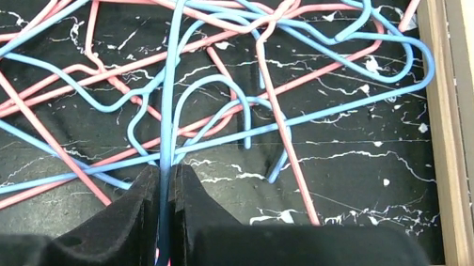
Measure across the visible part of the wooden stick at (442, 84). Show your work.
True span ≈ 1.7 cm
Edges: (429, 86), (454, 83)
Apparent span = sqrt((454 - 429)^2 + (86 - 83)^2) = 25 px
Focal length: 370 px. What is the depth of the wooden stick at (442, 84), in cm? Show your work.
Distance = focal length * true span / apparent span = 370 * 1.7 / 25 = 25.2 cm
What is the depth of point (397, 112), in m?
0.260
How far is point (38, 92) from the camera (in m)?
0.246
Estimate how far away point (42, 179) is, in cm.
23.5
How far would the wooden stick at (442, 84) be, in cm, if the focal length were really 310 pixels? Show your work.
Distance = focal length * true span / apparent span = 310 * 1.7 / 25 = 21.1 cm
